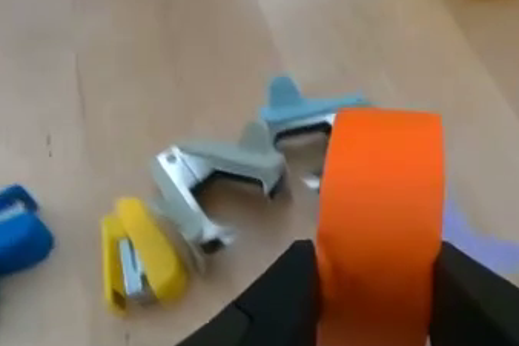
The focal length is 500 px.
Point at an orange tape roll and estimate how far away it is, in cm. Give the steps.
Pixel: (381, 199)
Edges: (319, 229), (440, 238)
Span in the image = sqrt((440 - 319)^2 + (238 - 229)^2) = 121 px
Physical span ≈ 2.4 cm
Depth = focal length * physical span / span in the image = 500 * 2.4 / 121 = 9.9 cm
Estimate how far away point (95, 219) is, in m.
0.194
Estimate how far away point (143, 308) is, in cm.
17.6
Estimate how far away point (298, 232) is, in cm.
19.3
